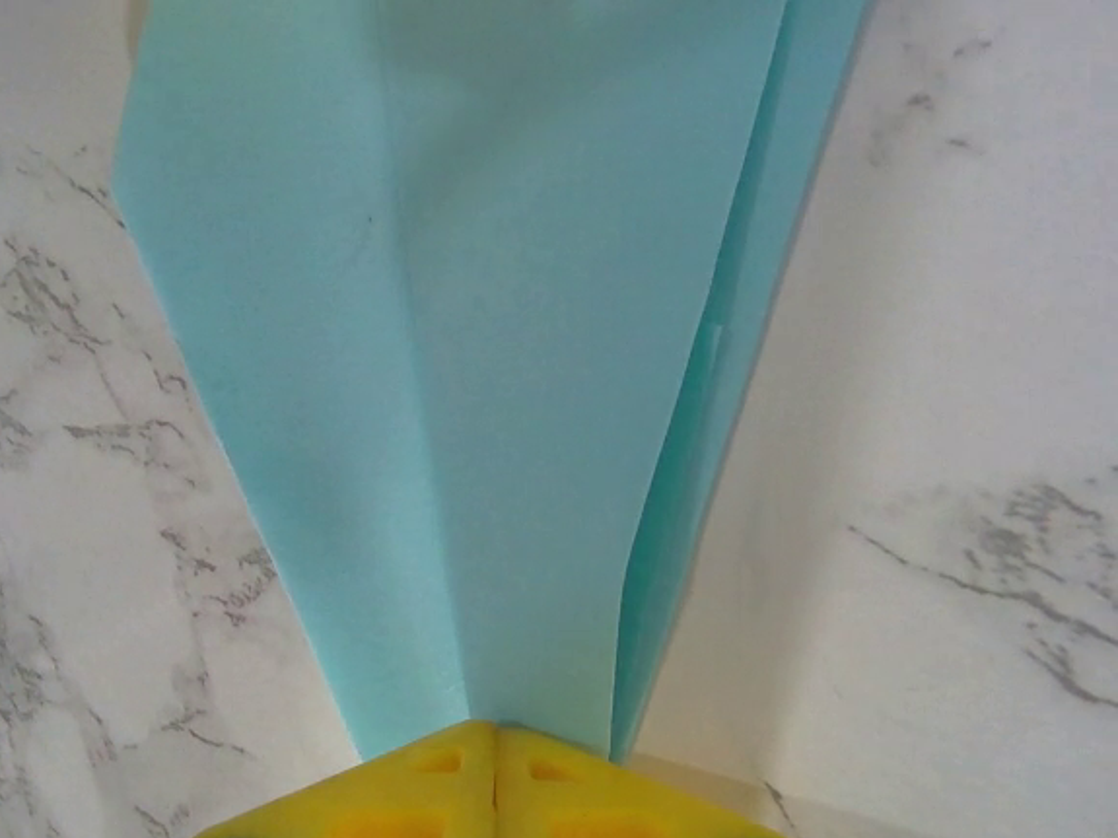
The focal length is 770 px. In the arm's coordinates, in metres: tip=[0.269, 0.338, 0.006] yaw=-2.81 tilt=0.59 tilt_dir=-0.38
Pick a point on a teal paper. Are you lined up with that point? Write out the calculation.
Teal paper: pixel (821, 28)
Spot straight below the gripper: (503, 765)
Offset right in the image ≈ 0.035 m
Offset up in the image ≈ 0.079 m
Image right, in the arm's axes = (cos(yaw), sin(yaw)) = (cos(-2.81), sin(-2.81)) = (-0.946, -0.326)
Image up, in the arm's axes = (-sin(yaw), cos(yaw)) = (0.326, -0.946)
Move = offset right × image right + offset up × image up = 0.035 × (-0.946, -0.326) + 0.079 × (0.326, -0.946) = (-0.007, -0.086) m
Goal = tip + move = (0.269, 0.338) + (-0.007, -0.086) = (0.262, 0.252) m
Distance to move = √((-0.007)² + (-0.086)²) = 0.086 m
Lined up (within 0.02 m)? 0.086 ≥ 0.02, so no
